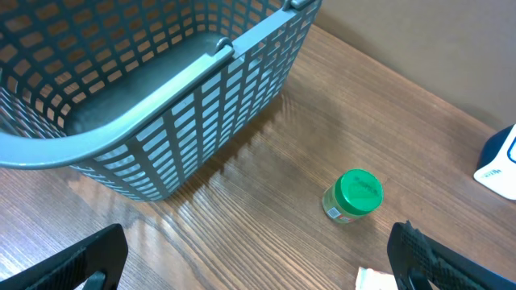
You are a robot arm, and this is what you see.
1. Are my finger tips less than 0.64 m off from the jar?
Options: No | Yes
Yes
